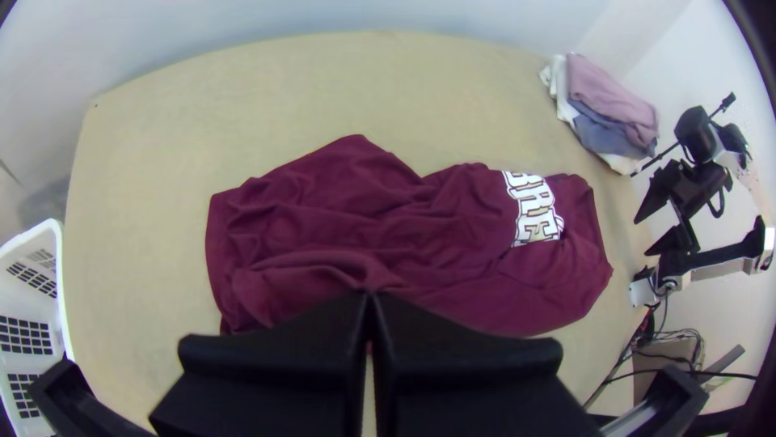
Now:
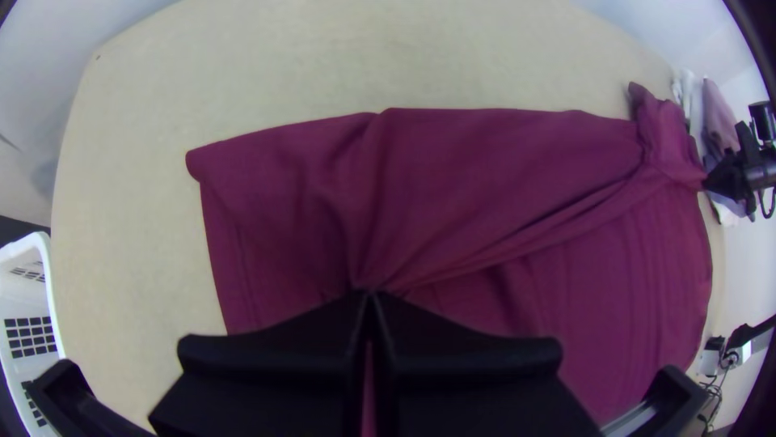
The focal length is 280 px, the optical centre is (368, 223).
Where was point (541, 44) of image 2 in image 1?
[370, 72]
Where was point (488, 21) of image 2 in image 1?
[332, 68]
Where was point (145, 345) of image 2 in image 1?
[131, 260]
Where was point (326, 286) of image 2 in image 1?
[226, 204]
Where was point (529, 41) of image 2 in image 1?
[361, 73]
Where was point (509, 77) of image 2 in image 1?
[337, 99]
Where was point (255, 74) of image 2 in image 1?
[198, 118]
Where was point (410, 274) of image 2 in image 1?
[264, 194]
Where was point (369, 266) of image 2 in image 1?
[244, 191]
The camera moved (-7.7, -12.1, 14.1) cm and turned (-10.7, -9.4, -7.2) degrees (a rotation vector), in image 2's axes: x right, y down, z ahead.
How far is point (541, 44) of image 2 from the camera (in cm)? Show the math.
In image 1: (370, 72)
Lens distortion: too large to triangulate
Depth ≈ 20.0 cm
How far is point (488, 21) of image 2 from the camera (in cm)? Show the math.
In image 1: (332, 68)
Lens distortion: too large to triangulate
Depth ≈ 19.7 cm
